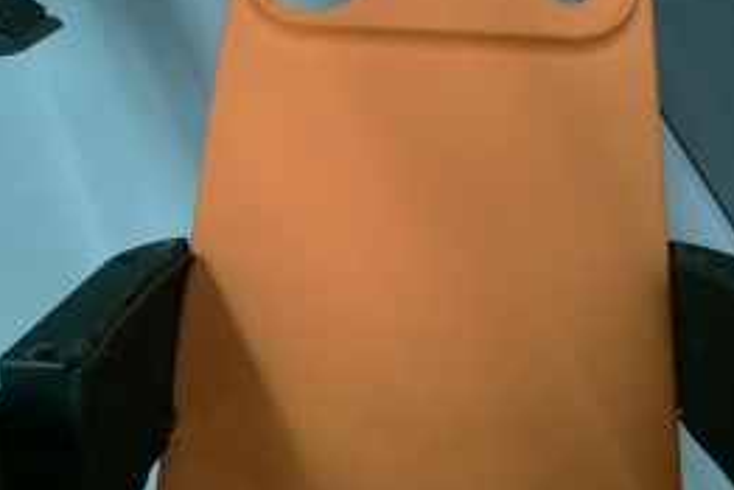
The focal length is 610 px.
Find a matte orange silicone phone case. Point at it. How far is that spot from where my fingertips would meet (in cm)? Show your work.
Where the fingertips would meet: at (408, 262), depth ≈ 11.2 cm
Matte orange silicone phone case: at (424, 379), depth ≈ 7.9 cm
Forward = object depth - fingertip depth = 7.9 - 11.2 = -3.3 cm
Right of the fingertips ≈ -0.1 cm
Down from the fingertips ≈ 1.3 cm
Straight-line distance = √(forward² + right² + down²) = √((-3.3)² + (-0.1)² + 1.3²) = 3.5 cm
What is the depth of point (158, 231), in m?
0.161
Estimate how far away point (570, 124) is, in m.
0.087
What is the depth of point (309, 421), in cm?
7.8
